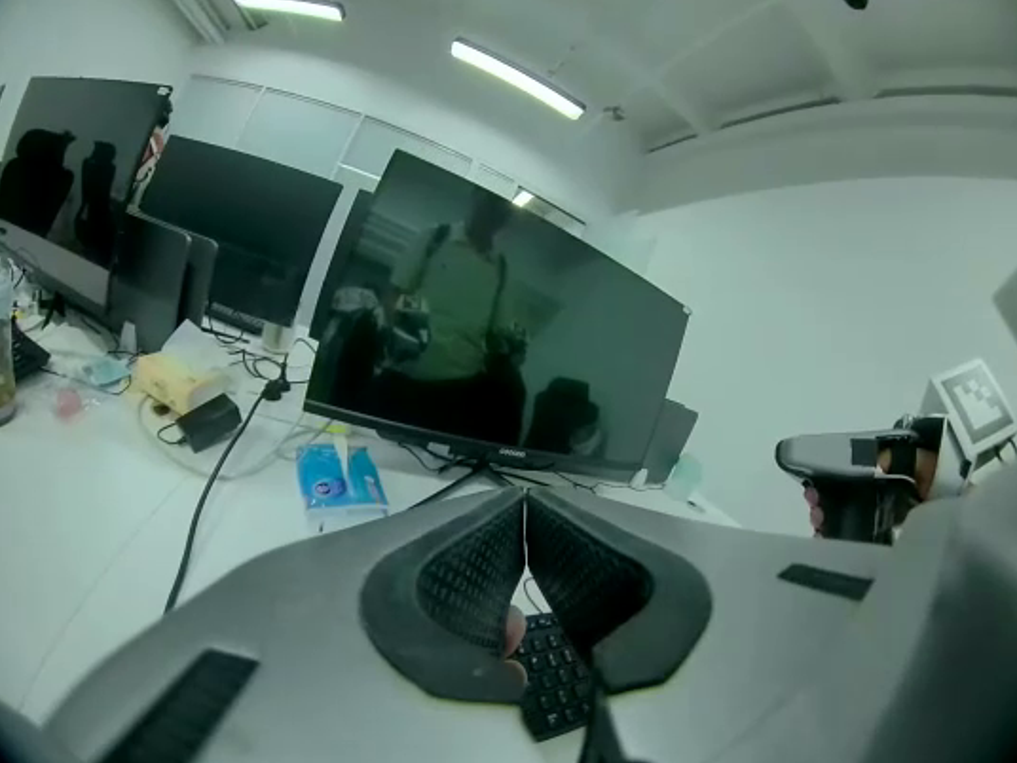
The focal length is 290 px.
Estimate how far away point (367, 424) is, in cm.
35.0
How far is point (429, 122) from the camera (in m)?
2.118
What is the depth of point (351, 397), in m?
0.341
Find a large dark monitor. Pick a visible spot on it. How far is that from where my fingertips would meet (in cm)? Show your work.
Where the fingertips would meet: at (535, 478), depth: about 11.0 cm
Large dark monitor: at (484, 334), depth: about 39.7 cm
Forward = object depth - fingertip depth = 39.7 - 11.0 = 28.7 cm
Right of the fingertips: about -5.2 cm
Down from the fingertips: about -7.0 cm
Straight-line distance = sqrt(forward^2 + right^2 + down^2) = sqrt(28.7^2 + (-5.2)^2 + (-7.0)^2) = 30.0 cm
